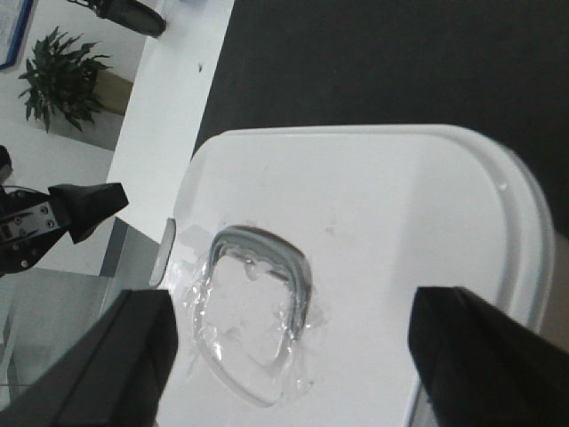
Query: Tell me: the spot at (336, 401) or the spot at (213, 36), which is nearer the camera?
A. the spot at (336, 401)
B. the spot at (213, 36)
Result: A. the spot at (336, 401)
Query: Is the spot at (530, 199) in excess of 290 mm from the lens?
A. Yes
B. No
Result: B. No
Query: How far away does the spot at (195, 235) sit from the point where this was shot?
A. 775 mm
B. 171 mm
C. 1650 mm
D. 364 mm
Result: D. 364 mm
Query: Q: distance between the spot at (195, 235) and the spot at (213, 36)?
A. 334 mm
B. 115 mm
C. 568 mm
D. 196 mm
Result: C. 568 mm
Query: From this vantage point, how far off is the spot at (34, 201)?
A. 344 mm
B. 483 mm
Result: A. 344 mm
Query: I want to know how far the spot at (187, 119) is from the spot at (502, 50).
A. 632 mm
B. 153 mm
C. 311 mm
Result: A. 632 mm
